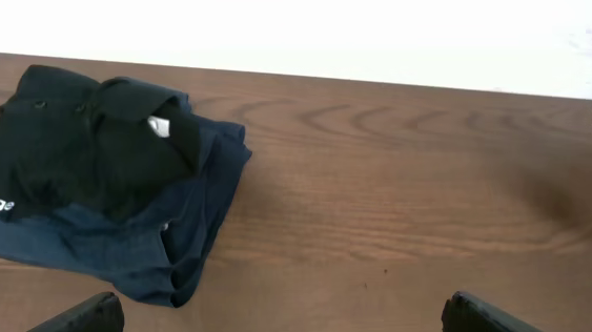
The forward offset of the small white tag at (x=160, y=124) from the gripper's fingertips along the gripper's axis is 33.4 cm.
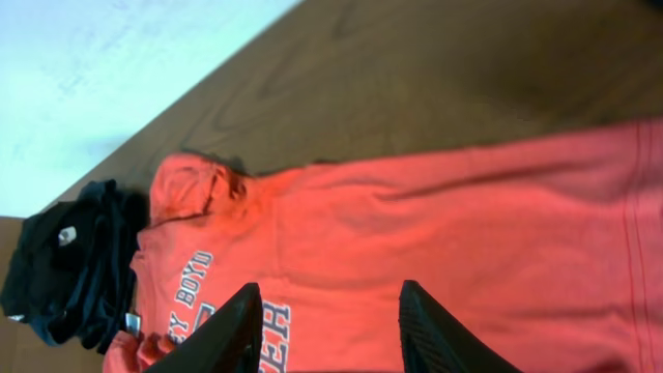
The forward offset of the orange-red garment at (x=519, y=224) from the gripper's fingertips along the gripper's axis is 16.7 cm.
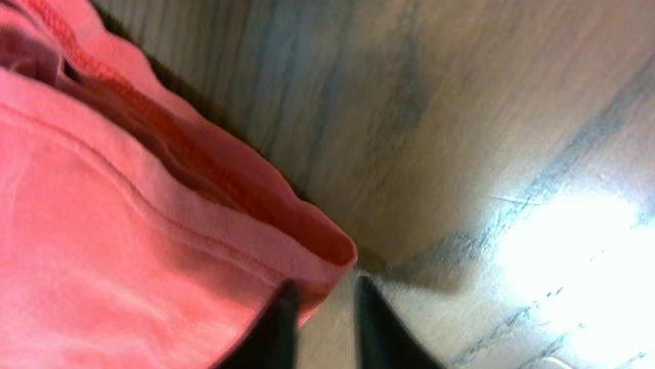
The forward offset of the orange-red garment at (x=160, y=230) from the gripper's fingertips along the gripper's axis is 1.4 cm.
